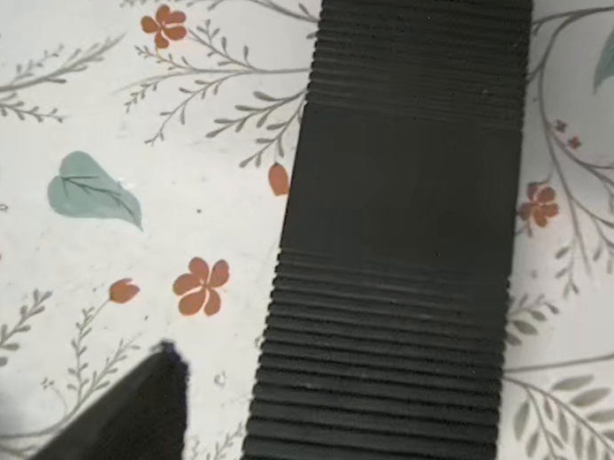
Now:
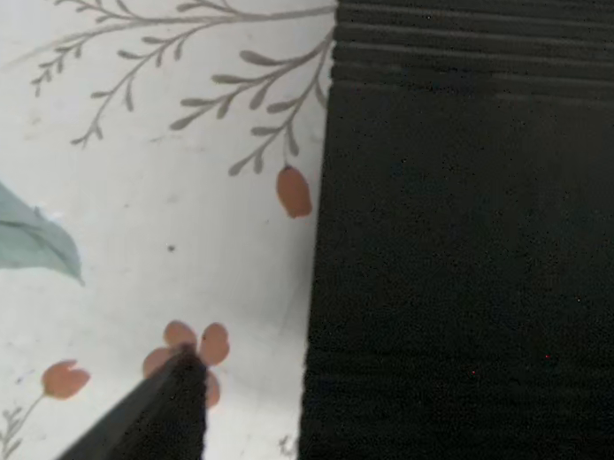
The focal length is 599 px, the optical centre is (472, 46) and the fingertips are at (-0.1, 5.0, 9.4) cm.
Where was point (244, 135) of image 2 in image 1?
[251, 143]
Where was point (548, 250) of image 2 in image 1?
[418, 206]
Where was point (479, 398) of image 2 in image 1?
[373, 299]
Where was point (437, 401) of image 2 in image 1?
[346, 304]
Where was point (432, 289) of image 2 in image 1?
[351, 230]
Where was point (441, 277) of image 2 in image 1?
[357, 222]
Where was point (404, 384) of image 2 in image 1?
[331, 286]
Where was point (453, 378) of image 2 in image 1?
[356, 288]
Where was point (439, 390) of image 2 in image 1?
[347, 297]
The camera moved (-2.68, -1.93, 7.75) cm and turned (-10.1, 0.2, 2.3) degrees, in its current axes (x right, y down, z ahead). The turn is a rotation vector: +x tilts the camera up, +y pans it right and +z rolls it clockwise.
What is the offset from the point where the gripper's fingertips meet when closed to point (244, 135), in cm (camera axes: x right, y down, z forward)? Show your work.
Same point in image 1: (251, 143)
Lens distortion: small
Without the rotation = (251, 143) rotated by (10.1, -0.2, -2.3) degrees = (254, 45)
Disparity in y = 45 - 135 = -90 px
Pixels from centre = 45 - 46 = -1 px
Depth = (focal length * move down - pixels from centre * move ahead) / disparity = (599 * (-1.93) - (-1) * 7.75) / (-90) = (-1156.07 - (-7.75)) / (-90) = -1148.32 / (-90) = 12.8 cm
Right of the camera = (x - centre x) * depth / focal length = (244 - 472) * 12.8 / 599 = -4.9 cm
Down from the camera = (y - centre y) * depth / focal length = (135 - 46) * 12.8 / 599 = 1.9 cm
From the fingertips = (right, down, depth) - fingertips = (-4.9, 1.9, 12.8) - (-0.1, 5.0, 9.4) = (-4.8, -3.1, 3.4) cm
If I closed now, would that point be between the fingertips? no
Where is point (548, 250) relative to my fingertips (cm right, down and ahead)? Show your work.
Same point in image 1: (418, 206)
Lens distortion: small
Without the rotation = (418, 206) rotated by (10.1, -0.2, -2.3) degrees = (422, 99)
Disparity in y = 99 - 250 = -151 px
Pixels from centre = 99 - 46 = 53 px
Depth = (focal length * move down - pixels from centre * move ahead) / disparity = (599 * (-1.93) - 53 * 7.75) / (-151) = (-1156.07 - 410.75) / (-151) = -1566.82 / (-151) = 10.4 cm
Right of the camera ≈ 1.3 cm
Down from the camera ≈ 3.3 cm
From the fingertips = (right, down, depth) - fingertips = (1.3, 3.3, 10.4) - (-0.1, 5.0, 9.4) = (1.4, -1.7, 1.0) cm
If I closed now, would that point be between the fingertips? no
